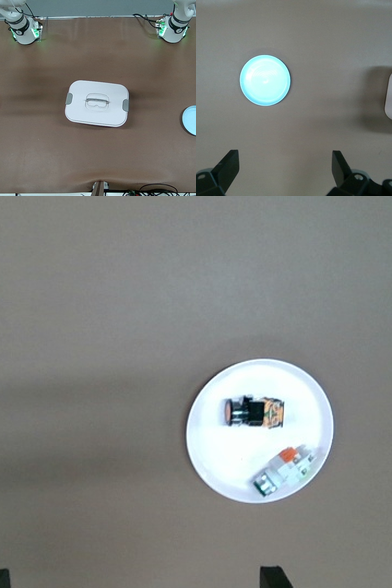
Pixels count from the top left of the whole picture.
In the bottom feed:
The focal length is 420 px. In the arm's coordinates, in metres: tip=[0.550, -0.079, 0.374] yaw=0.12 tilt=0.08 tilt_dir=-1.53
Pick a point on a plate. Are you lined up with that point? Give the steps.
Plate: pixel (224, 458)
Where the gripper would land: (153, 409)
Error right in the picture ≈ 0.091 m
Error up in the picture ≈ -0.065 m
Picture right, in the arm's axes = (cos(yaw), sin(yaw)) = (cos(0.12), sin(0.12)) = (0.993, 0.120)
Picture up, in the arm's axes = (-sin(yaw), cos(yaw)) = (-0.120, 0.993)
Move = error right × picture right + error up × picture up = 0.091 × (0.993, 0.120) + (-0.065) × (-0.120, 0.993) = (0.098, -0.054) m
Goal = tip + move = (0.550, -0.079) + (0.098, -0.054) = (0.648, -0.133) m
Distance to move = √(0.098² + (-0.054)²) = 0.112 m
Lined up (within 0.02 m)? 0.112 ≥ 0.02, so no
